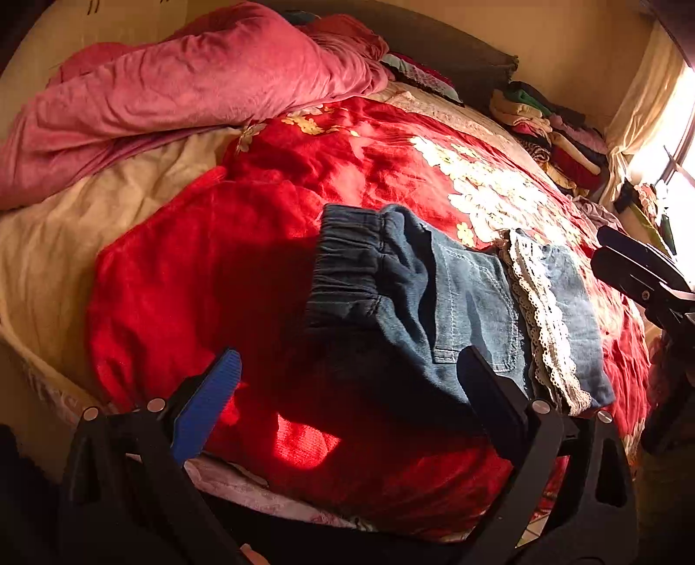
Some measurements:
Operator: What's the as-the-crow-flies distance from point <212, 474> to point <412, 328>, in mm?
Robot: 142 millimetres.
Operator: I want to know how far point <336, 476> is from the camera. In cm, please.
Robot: 12.4 centimetres.
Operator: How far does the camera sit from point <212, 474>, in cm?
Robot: 10.7 centimetres.
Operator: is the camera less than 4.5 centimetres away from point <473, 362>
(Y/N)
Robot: N.
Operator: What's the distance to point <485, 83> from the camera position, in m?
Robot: 1.452 metres.
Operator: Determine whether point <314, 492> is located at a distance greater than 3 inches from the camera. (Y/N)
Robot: Y.
